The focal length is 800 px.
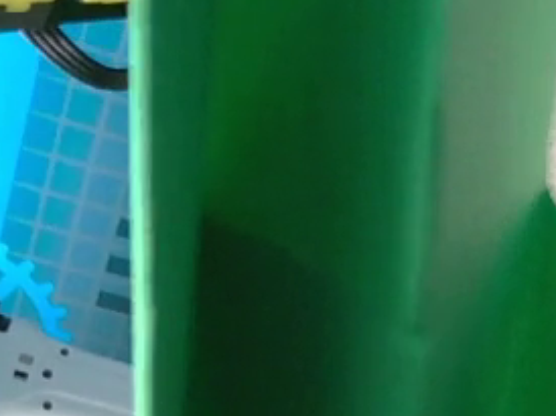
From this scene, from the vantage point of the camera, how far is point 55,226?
735 mm

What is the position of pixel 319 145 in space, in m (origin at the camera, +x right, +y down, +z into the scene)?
(0.003, -0.004, 0.055)

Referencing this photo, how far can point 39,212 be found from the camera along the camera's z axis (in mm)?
725

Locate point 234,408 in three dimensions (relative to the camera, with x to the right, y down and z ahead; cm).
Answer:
(-0.3, 1.5, 5.9)

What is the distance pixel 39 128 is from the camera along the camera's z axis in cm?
71.2

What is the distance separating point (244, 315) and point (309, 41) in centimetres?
2.0

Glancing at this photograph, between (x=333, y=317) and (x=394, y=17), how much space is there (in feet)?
0.069

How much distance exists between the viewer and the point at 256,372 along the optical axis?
2.30 inches

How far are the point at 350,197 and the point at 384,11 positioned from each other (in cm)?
1.3

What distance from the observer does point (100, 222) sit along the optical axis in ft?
2.484

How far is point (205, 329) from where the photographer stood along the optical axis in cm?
5.9

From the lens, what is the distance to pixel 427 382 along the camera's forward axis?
0.058 meters

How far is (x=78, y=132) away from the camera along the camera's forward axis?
73.0 centimetres

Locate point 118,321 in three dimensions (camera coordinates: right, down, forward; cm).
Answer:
(-15.2, 11.0, 78.0)

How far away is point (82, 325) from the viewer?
758 mm
